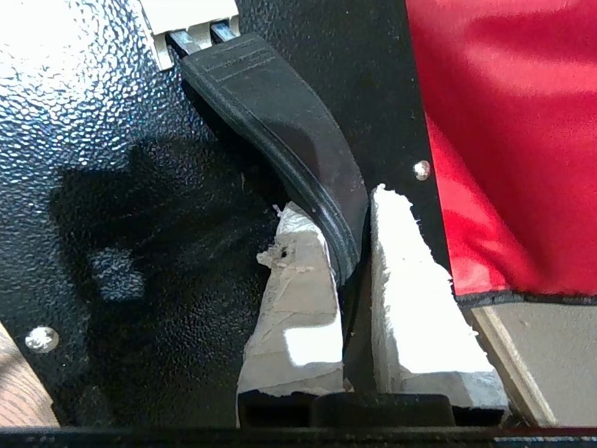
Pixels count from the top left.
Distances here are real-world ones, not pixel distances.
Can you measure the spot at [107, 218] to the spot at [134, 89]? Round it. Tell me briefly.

That's roughly 4 centimeters.

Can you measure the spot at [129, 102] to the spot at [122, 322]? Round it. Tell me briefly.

That's roughly 7 centimeters.

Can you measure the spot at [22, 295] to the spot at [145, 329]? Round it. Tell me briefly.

That's roughly 4 centimeters.

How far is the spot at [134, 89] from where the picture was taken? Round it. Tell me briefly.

Close to 12 centimeters.

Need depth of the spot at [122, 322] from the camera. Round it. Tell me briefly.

Depth: 13 centimeters.

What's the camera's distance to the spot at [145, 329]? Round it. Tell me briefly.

It's about 13 centimeters away.

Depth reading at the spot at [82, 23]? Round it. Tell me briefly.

11 centimeters from the camera.

